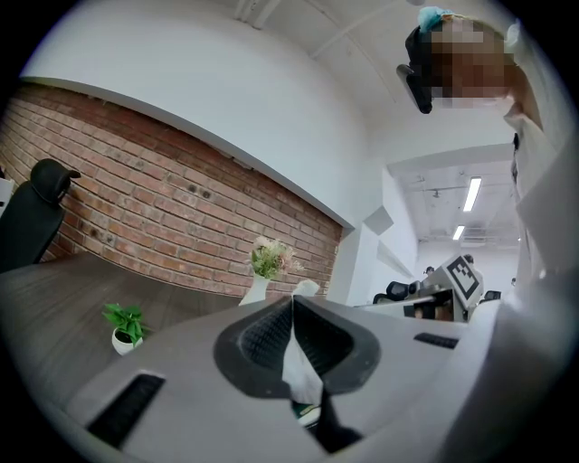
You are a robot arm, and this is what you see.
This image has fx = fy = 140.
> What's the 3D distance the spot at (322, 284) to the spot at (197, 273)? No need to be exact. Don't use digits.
Ninety centimetres.
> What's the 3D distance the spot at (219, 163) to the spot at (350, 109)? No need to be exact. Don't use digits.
One hundred sixty-three centimetres.
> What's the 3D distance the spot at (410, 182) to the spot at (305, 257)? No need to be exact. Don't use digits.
Three hundred one centimetres.
